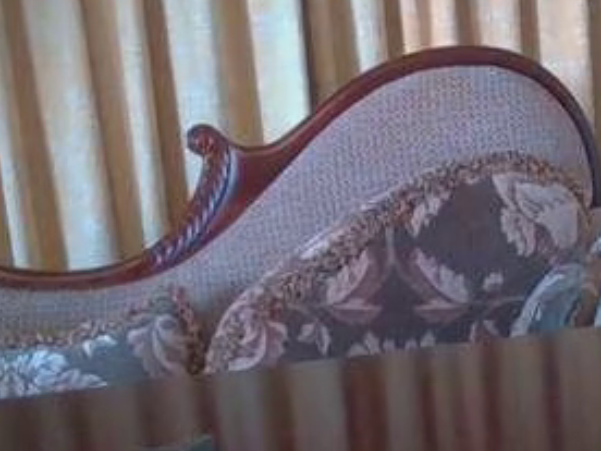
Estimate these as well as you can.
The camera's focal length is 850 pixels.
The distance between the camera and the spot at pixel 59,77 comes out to 2.23 m.
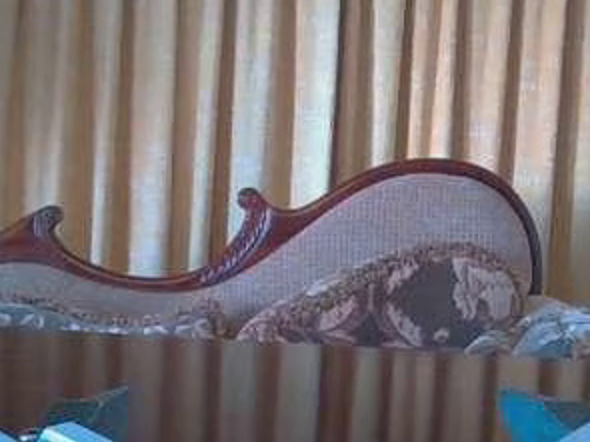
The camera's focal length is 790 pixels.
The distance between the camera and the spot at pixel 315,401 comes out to 0.76 m.
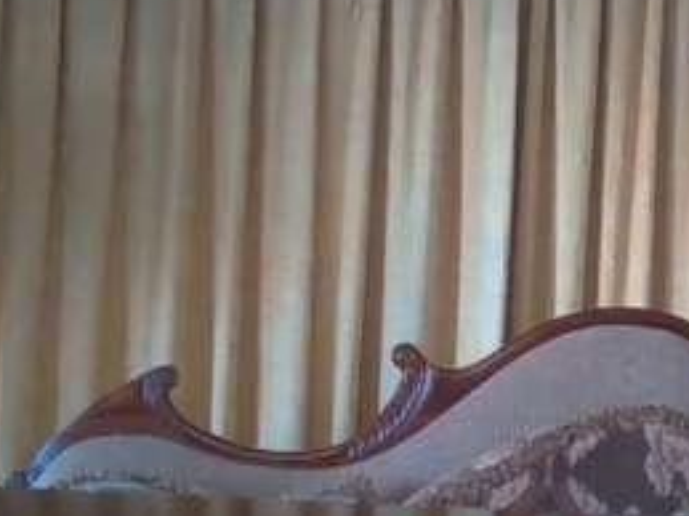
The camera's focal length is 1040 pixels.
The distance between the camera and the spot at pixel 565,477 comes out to 2.07 m.
